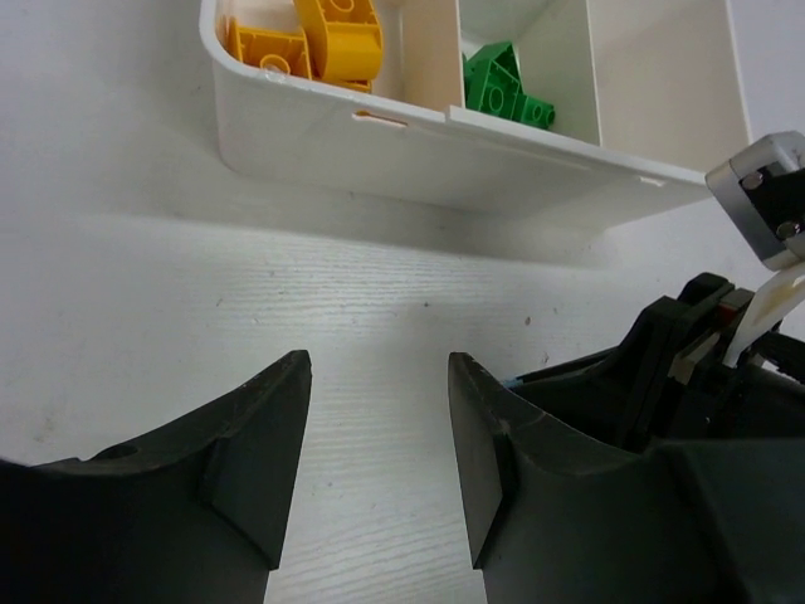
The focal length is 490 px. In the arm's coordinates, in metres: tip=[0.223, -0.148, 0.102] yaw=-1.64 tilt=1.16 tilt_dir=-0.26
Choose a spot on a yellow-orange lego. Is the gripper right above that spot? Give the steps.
Yellow-orange lego: pixel (342, 28)
Spot straight below the gripper: (309, 387)
Offset right in the image ≈ -0.003 m
Offset up in the image ≈ 0.162 m
Image right, in the arm's axes = (cos(yaw), sin(yaw)) = (cos(-1.64), sin(-1.64)) = (-0.069, -0.998)
Image up, in the arm's axes = (-sin(yaw), cos(yaw)) = (0.998, -0.069)
Move = offset right × image right + offset up × image up = -0.003 × (-0.069, -0.998) + 0.162 × (0.998, -0.069) = (0.162, -0.008) m
New position = tip + move = (0.223, -0.148) + (0.162, -0.008) = (0.385, -0.156) m
Distance to move = √(0.162² + (-0.008)²) = 0.162 m
Lined up (within 0.02 m)? 0.162 ≥ 0.02, so no
